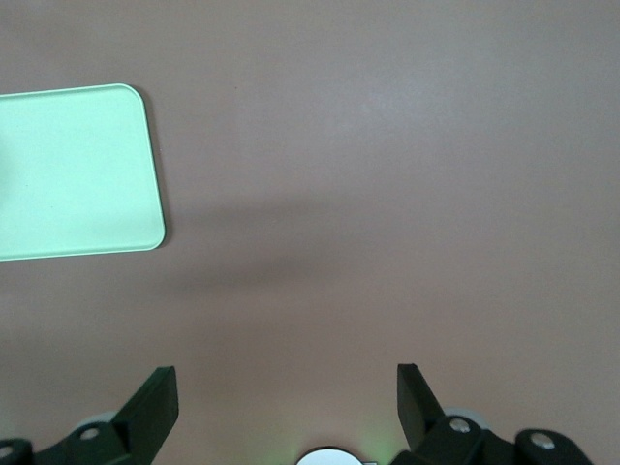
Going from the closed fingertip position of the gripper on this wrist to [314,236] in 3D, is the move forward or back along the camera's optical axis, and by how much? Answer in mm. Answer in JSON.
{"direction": "forward", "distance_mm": 456}

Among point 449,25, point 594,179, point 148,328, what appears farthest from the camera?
point 148,328

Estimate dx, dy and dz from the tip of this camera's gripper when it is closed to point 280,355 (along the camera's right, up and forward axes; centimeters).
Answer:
(-4.7, -15.8, 51.0)

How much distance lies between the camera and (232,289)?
649 mm

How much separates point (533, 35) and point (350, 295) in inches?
18.83

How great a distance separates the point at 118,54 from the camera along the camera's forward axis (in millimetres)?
568

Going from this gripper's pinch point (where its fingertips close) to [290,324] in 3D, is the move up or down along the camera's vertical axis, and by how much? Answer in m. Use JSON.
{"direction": "down", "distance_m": 0.098}

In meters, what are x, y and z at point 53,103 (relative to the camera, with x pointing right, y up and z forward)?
(-0.409, 0.207, 0.587)

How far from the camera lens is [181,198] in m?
0.616

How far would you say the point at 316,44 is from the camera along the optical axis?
55.1 centimetres

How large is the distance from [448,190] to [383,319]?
0.793 feet

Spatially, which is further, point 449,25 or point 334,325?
point 334,325

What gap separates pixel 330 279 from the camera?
63.6cm

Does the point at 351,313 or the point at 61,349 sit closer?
the point at 351,313

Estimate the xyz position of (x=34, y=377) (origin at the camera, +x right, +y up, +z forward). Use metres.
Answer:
(-0.532, -0.274, 0.711)

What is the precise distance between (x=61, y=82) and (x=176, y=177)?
22.7 centimetres

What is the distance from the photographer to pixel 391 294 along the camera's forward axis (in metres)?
0.636

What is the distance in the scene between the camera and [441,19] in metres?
0.535

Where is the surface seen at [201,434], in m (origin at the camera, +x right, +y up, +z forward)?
(-0.216, -0.389, 0.721)

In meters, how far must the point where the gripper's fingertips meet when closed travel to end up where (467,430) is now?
0.083

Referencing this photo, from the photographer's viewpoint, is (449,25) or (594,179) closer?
(449,25)

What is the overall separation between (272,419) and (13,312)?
51.8cm

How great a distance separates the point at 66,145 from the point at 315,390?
1.958ft

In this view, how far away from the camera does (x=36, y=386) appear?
71.5 centimetres

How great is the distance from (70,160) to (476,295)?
708mm

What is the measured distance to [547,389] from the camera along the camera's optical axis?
0.664m

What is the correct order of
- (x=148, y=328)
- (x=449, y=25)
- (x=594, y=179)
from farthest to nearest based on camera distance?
(x=148, y=328)
(x=594, y=179)
(x=449, y=25)
